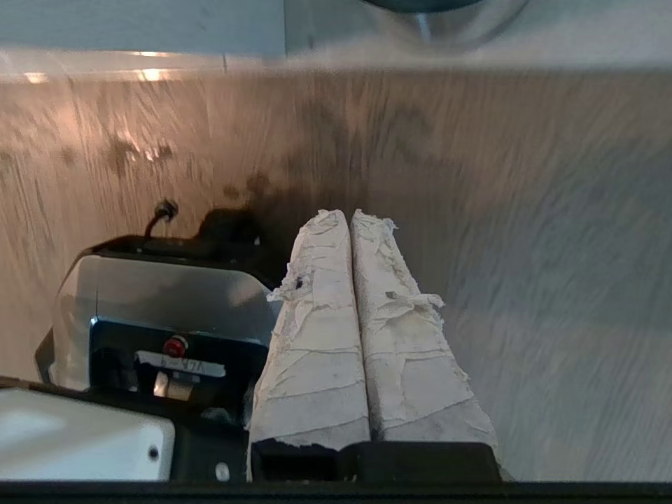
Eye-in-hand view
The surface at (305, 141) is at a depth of 0.70 m.
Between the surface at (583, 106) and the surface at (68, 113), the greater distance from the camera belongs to the surface at (68, 113).
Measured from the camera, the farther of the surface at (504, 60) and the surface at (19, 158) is the surface at (19, 158).
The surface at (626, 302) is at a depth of 0.67 m.
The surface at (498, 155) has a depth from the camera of 0.64 m.
